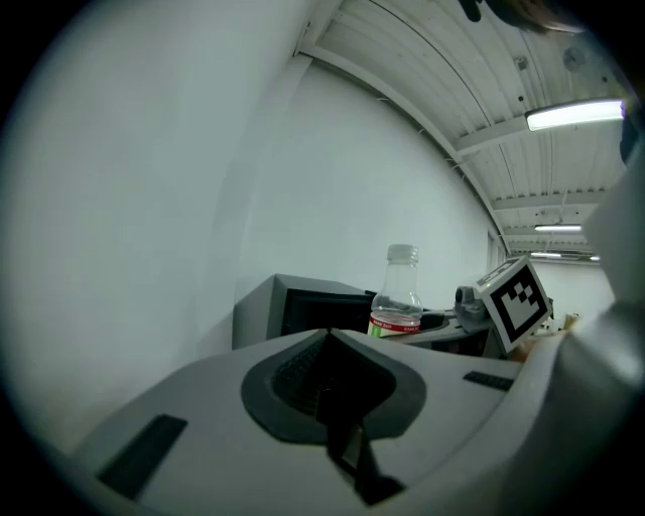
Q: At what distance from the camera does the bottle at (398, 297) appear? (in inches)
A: 6.6 inches
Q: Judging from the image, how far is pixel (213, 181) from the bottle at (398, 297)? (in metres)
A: 0.777 metres
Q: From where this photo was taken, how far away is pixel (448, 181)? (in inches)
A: 58.5 inches
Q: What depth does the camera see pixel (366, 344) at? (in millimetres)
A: 83 millimetres
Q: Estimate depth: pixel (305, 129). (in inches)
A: 30.5 inches
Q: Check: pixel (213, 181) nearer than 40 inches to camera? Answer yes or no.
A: yes
